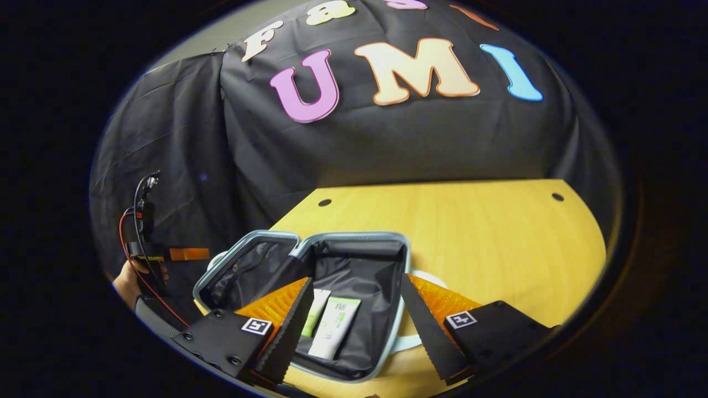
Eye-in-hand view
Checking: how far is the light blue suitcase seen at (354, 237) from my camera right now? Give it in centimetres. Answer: ~34.5 cm
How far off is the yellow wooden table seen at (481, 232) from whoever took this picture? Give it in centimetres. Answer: ~34.3 cm
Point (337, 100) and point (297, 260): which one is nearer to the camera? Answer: point (297, 260)
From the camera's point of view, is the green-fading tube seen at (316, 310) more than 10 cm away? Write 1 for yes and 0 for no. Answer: 1
